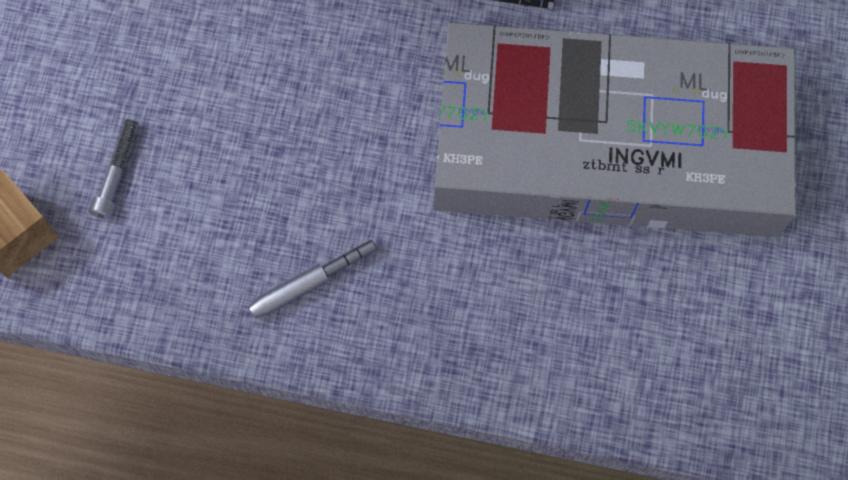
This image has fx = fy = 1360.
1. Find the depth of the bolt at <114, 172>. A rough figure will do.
0.71 metres
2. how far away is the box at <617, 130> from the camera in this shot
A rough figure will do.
0.69 metres
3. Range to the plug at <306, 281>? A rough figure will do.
0.69 metres
